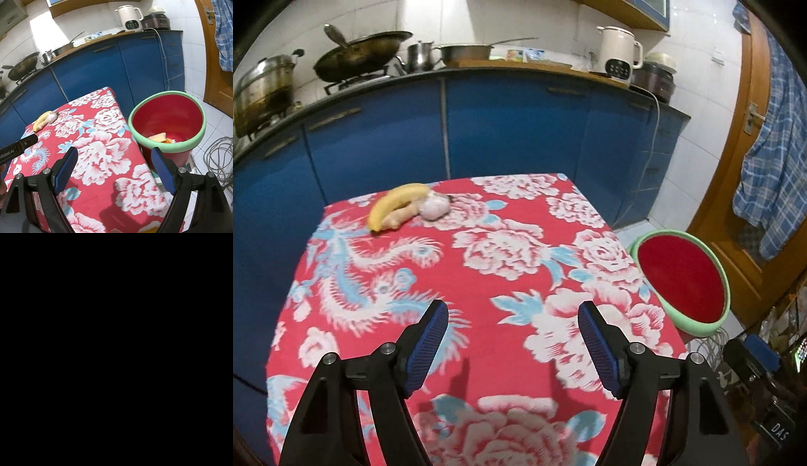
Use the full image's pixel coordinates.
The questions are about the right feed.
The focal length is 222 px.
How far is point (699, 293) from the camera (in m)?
0.370
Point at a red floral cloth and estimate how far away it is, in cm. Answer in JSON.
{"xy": [483, 272], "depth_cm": 28.0}
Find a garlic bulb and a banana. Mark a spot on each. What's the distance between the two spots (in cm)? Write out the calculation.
Garlic bulb: at (435, 208), depth ≈ 33.4 cm
Banana: at (394, 204), depth ≈ 34.9 cm
Difference across the image ≈ 8.9 cm
Depth difference = 34.9 - 33.4 = 1.5 cm
Straight-line distance = √(difference across the image² + depth difference²) = √(8.9² + 1.5²) = 9.0 cm
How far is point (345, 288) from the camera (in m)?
0.237
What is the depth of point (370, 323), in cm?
20.9
